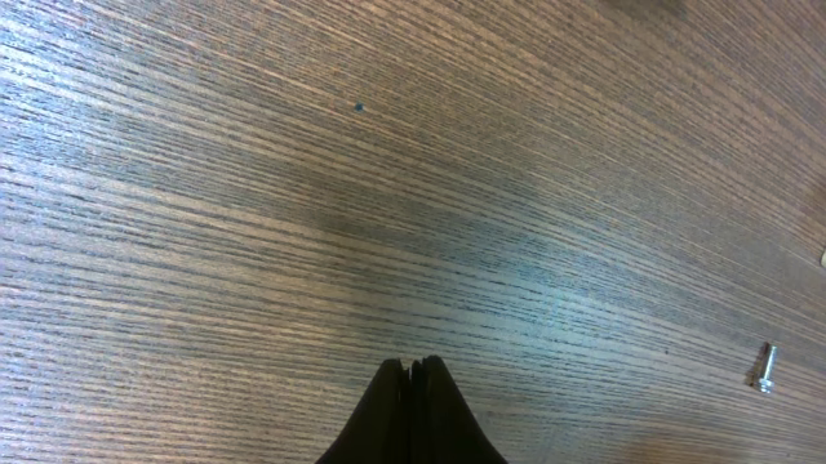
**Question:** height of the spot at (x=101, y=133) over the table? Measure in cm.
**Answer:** It's 0.0 centimeters up.

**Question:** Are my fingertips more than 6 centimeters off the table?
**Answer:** nope

